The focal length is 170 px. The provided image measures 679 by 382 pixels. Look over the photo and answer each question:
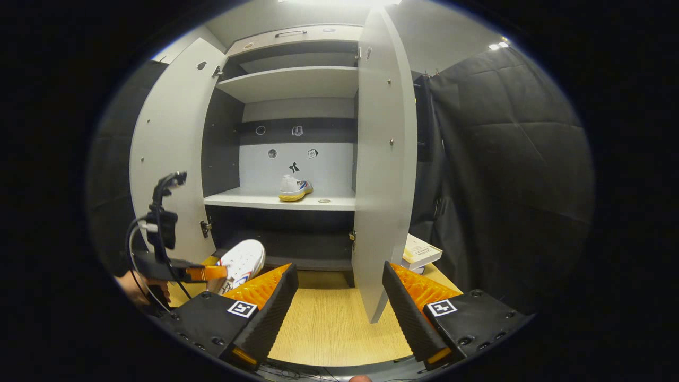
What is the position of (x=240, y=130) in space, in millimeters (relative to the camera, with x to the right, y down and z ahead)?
(-419, -306, 569)

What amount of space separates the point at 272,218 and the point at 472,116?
3.653ft

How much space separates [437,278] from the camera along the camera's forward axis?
55.6cm

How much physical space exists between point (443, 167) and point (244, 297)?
1143 millimetres

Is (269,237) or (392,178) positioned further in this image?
(269,237)

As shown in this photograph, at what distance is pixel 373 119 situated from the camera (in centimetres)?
25.3

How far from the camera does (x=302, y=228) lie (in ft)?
2.216

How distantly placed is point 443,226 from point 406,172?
98.2cm

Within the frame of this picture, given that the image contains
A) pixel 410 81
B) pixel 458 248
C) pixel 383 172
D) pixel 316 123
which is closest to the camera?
pixel 410 81

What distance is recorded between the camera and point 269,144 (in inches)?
23.95

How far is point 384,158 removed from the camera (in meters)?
0.214

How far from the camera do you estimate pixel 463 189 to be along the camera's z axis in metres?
0.757

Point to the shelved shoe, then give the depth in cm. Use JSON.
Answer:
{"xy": [295, 189], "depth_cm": 41.8}

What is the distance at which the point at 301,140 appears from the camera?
62.3 centimetres

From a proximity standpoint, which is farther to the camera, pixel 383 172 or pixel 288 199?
pixel 288 199

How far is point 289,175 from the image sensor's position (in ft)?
1.349

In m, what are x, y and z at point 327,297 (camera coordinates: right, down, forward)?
(-0.040, 0.337, 0.405)

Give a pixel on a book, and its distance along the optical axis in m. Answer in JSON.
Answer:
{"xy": [419, 252], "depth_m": 0.576}

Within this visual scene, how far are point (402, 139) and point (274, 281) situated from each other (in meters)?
0.187
